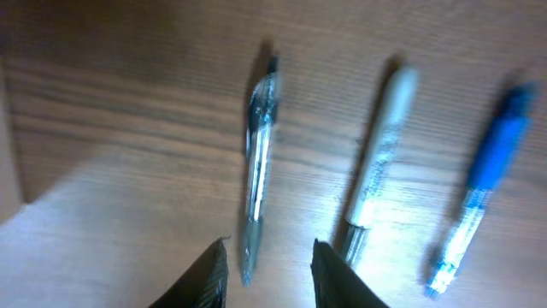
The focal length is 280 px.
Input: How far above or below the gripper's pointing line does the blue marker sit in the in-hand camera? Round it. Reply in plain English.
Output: Jog 1 inch up.
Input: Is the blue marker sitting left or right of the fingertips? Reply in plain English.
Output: Pretty sure it's right.
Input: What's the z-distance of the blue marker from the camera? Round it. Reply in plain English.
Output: Estimated at 5 inches.
